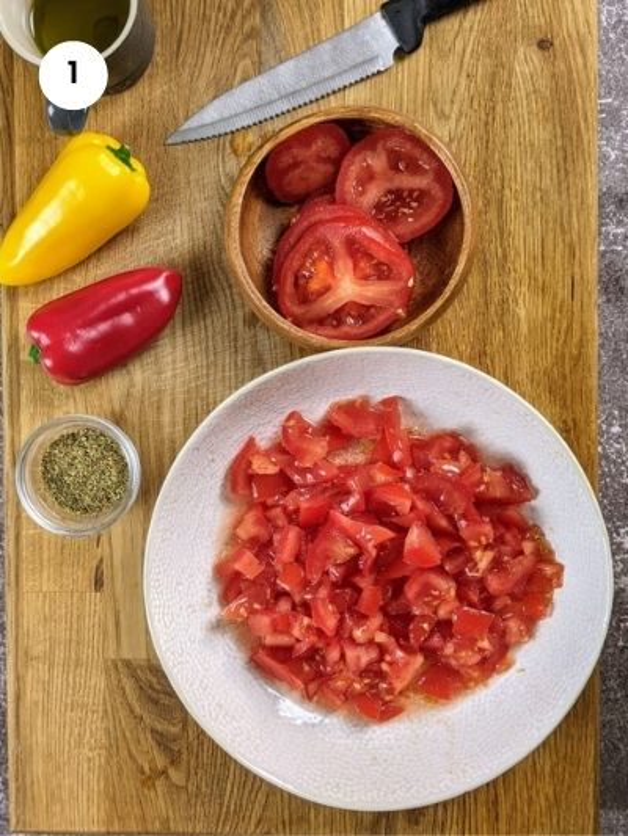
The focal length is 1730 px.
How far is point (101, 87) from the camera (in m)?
0.911
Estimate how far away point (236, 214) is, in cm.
88.3
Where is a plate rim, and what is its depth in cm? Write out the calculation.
Pixel: (537, 416)
Opposite edges: (283, 364), (476, 788)
Size in the image = √((476 − 283)² + (788 − 364)²) = 466 px
Real size ≈ 23.7 cm
Depth = focal length × real size / size in the image = 1730 × 23.7 / 466 = 88.0 cm
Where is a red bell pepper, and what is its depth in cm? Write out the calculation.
Pixel: (102, 323)
Opposite edges: (33, 359), (181, 281)
Size in the image = √((181 − 33)² + (359 − 281)²) = 167 px
Real size ≈ 8.9 cm
Depth = focal length × real size / size in the image = 1730 × 8.9 / 167 = 92.2 cm
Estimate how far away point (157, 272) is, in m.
0.917
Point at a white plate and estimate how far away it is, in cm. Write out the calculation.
Pixel: (418, 734)
Opposite edges: (160, 656), (603, 530)
Size in the image = √((603 − 160)² + (656 − 530)²) = 461 px
Real size ≈ 24.1 cm
Depth = focal length × real size / size in the image = 1730 × 24.1 / 461 = 90.4 cm
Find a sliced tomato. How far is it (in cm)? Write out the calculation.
Pixel: (346, 281)
Opposite edges: (278, 286), (413, 275)
Size in the image = √((413 − 278)² + (286 − 275)²) = 135 px
Real size ≈ 6.9 cm
Depth = focal length × real size / size in the image = 1730 × 6.9 / 135 = 88.4 cm
